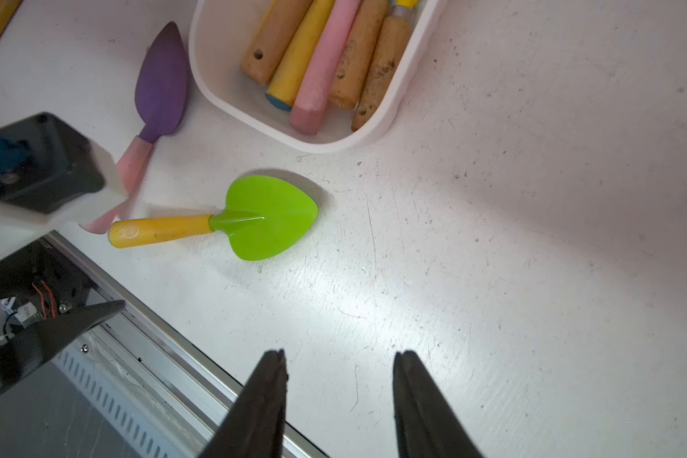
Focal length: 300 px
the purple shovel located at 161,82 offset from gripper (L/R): left 7.4 inches
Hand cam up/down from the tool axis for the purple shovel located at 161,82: up
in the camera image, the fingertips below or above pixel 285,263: below
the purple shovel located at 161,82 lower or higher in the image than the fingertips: higher
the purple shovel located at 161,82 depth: 12.0 inches
